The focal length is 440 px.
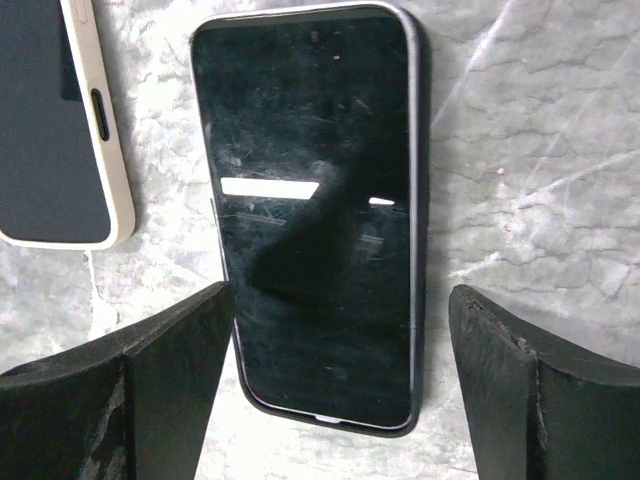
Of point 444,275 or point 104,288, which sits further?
point 104,288

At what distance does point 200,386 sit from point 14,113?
0.467ft

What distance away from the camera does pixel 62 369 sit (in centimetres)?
7.9

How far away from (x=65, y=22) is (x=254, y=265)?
0.361 feet

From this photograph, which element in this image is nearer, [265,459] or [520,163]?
[520,163]

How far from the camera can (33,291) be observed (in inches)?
9.18

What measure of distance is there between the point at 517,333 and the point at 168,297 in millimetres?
155

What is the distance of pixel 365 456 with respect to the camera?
0.19 meters

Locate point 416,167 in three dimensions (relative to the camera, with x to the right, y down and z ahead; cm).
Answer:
(2.8, -2.1, 12.5)

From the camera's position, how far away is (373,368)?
0.508ft

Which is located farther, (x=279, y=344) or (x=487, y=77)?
(x=279, y=344)

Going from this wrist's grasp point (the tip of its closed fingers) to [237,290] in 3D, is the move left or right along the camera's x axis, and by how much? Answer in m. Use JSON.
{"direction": "left", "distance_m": 0.038}

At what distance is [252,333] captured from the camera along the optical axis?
17.0 cm

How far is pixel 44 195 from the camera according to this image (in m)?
0.19

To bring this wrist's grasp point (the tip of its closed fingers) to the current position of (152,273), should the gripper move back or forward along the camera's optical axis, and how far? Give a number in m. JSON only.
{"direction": "forward", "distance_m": 0.050}

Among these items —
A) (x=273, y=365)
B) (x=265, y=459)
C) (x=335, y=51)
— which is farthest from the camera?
(x=265, y=459)

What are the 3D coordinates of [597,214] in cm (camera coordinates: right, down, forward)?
(8.5, -0.8, 12.5)

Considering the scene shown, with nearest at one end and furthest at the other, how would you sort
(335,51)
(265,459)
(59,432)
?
(59,432)
(335,51)
(265,459)

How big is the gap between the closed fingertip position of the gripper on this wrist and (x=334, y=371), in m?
0.03

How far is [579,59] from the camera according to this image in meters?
0.12

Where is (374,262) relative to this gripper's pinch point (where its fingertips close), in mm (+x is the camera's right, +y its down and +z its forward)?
(10, -11, -9)

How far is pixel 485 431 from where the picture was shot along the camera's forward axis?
4.10 inches

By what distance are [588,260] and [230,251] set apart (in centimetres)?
12.1

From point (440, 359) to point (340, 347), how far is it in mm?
38

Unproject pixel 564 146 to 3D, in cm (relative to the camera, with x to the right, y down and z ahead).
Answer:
(7.3, -2.8, 12.3)

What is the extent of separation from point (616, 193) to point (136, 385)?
136 millimetres

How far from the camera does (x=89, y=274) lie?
21.4 cm
